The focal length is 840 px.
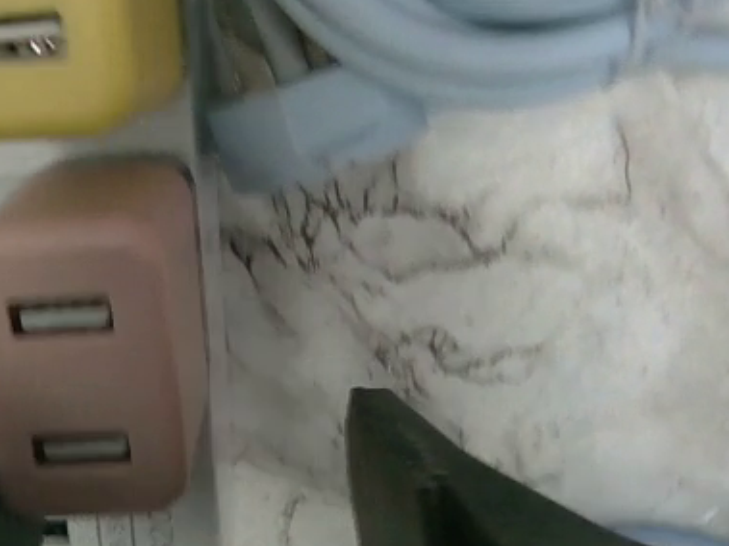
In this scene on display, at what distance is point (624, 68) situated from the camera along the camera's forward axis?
14.1 cm

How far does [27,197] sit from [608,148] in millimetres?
115

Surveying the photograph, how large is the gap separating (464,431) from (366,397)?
0.189 feet

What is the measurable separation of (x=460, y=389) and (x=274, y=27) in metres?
0.091

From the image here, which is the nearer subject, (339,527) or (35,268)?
(35,268)

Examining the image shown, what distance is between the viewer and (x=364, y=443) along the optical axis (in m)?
0.133

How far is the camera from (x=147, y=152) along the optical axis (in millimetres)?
131

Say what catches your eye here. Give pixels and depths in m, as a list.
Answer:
- power strip (139,545): 0.156 m
- brown adapter (81,339): 0.095 m

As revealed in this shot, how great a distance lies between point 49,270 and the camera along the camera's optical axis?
93mm

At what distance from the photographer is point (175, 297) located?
0.101 metres

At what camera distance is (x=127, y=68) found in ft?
0.290

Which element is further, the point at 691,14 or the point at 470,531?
the point at 691,14

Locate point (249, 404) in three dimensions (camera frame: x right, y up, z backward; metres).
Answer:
(-0.026, -0.029, -0.182)

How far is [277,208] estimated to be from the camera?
17.0cm

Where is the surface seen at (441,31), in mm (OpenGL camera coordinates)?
(10, 35, -124)

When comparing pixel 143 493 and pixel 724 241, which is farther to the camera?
pixel 724 241

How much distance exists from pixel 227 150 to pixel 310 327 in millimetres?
54

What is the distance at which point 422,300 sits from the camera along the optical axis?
179 mm
